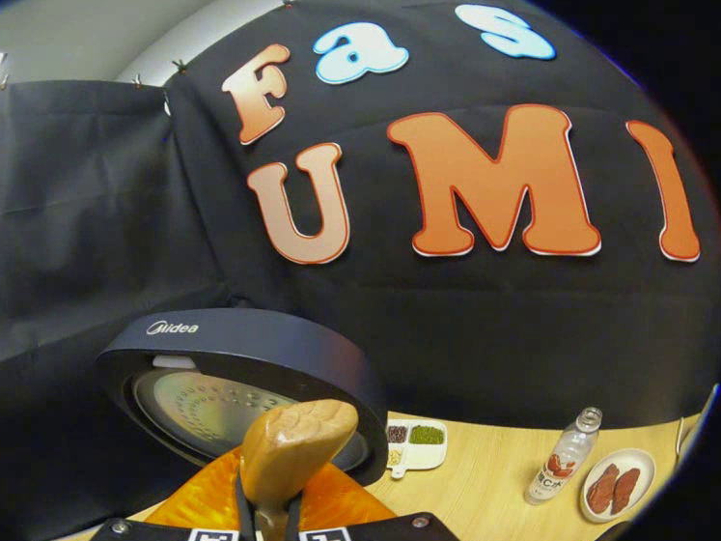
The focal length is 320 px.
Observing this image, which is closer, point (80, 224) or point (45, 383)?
point (45, 383)

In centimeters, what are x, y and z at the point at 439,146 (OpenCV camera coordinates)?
(16.7, -26.6, 54.0)

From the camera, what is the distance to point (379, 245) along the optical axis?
650 mm

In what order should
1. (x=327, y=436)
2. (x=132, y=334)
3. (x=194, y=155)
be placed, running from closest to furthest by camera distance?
1. (x=327, y=436)
2. (x=132, y=334)
3. (x=194, y=155)

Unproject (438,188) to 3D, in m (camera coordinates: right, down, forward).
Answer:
(0.158, -0.175, 0.566)

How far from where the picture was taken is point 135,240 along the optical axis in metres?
0.730

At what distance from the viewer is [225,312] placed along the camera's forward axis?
0.143 m

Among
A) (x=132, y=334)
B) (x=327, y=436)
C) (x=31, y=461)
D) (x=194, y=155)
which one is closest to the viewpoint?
(x=327, y=436)

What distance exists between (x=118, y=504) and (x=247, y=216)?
111.9 cm

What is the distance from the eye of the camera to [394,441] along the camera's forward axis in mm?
533

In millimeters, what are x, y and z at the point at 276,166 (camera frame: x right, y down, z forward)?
(-190, -297, 712)

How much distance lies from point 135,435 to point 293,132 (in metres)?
1.112

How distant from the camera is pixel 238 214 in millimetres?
807

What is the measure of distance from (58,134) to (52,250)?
450 mm

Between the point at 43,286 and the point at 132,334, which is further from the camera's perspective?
the point at 43,286

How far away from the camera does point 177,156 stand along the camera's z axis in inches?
33.78

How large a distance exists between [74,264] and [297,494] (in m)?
0.886

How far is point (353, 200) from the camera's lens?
651mm

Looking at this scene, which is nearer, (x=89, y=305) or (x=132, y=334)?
(x=132, y=334)

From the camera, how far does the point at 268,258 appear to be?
31.80 inches

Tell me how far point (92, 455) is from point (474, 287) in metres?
1.104

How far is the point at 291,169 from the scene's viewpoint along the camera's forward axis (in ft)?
2.296

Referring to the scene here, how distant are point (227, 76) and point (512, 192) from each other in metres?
0.815
